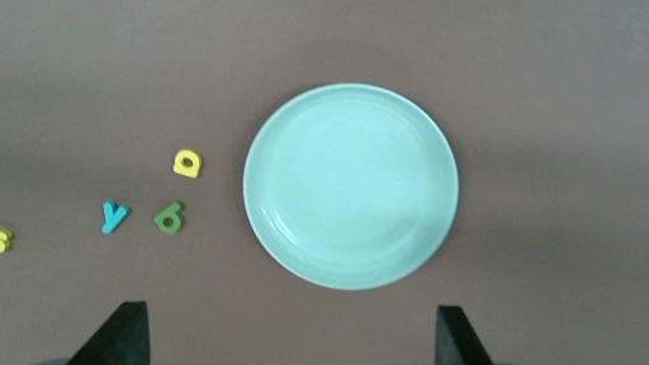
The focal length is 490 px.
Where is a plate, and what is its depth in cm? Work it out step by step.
Position in the image: (353, 172)
Endpoints: (244, 186), (458, 186)
Apparent span = 458 − 244 = 214 px
Physical span ≈ 19.7 cm
Distance from the camera = focal length × physical span / apparent span = 490 × 19.7 / 214 = 45.1 cm
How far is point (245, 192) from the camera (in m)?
0.454
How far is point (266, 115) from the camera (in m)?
0.469
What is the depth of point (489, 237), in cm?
48.2
